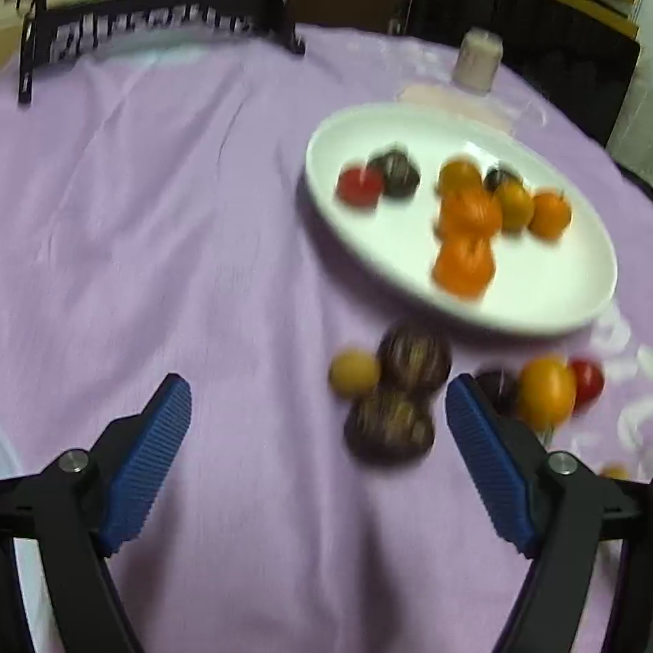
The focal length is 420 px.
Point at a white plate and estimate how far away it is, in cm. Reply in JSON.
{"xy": [545, 289], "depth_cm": 27.1}
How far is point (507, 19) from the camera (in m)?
1.045
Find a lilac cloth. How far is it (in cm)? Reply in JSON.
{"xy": [114, 234], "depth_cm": 24.2}
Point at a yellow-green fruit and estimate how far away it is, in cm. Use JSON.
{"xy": [356, 369], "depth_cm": 18.9}
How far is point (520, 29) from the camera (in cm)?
106.7
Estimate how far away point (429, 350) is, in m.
0.205
